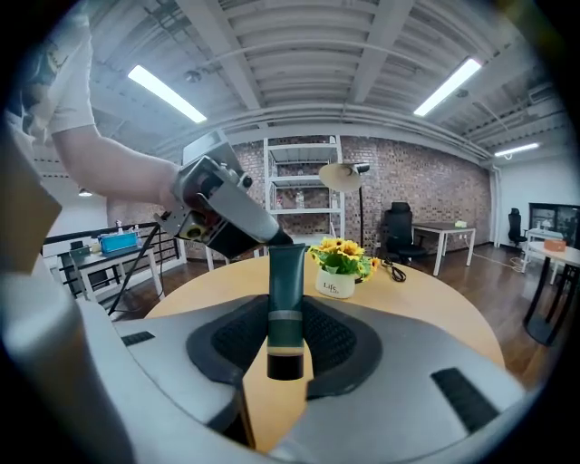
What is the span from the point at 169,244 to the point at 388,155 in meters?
4.943

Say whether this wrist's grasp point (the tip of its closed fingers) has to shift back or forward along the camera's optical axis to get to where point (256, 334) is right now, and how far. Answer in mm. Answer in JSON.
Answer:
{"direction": "back", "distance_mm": 23}

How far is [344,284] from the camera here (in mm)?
368

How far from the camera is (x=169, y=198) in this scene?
152 millimetres

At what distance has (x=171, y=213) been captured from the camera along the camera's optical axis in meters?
0.143

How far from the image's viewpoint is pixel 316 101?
6.163 ft

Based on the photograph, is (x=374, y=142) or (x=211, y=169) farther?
(x=374, y=142)

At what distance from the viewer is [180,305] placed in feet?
1.083

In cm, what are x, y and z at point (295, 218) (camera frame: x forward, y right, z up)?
(240.9, 16.4, 14.9)

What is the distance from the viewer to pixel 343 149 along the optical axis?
86.02 inches

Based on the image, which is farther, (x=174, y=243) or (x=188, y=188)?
(x=174, y=243)

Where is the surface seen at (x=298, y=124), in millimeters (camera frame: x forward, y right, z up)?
(2197, 224, 1917)

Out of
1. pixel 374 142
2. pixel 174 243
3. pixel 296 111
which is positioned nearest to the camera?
pixel 296 111

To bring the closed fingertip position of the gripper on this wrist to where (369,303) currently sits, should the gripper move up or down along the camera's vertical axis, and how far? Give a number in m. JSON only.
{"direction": "down", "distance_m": 0.168}

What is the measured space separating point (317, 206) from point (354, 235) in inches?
33.62

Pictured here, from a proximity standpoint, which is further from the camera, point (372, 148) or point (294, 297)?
point (372, 148)

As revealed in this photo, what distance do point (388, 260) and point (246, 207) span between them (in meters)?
0.699

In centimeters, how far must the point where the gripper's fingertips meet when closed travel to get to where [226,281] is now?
50.4

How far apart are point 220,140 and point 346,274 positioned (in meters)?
0.421

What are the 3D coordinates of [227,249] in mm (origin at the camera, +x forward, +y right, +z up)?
(170, -78, -30)

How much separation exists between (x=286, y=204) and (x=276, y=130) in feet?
4.739

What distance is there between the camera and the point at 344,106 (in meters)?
1.558

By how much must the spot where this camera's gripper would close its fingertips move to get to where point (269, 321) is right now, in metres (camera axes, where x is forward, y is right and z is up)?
(-0.011, -0.007, -0.022)

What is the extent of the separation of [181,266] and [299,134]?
141.27 inches

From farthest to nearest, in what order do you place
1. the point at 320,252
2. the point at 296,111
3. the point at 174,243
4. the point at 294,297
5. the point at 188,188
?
the point at 174,243
the point at 296,111
the point at 320,252
the point at 188,188
the point at 294,297

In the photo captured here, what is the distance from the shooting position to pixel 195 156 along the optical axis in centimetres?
13.8

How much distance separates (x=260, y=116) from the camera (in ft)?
6.142
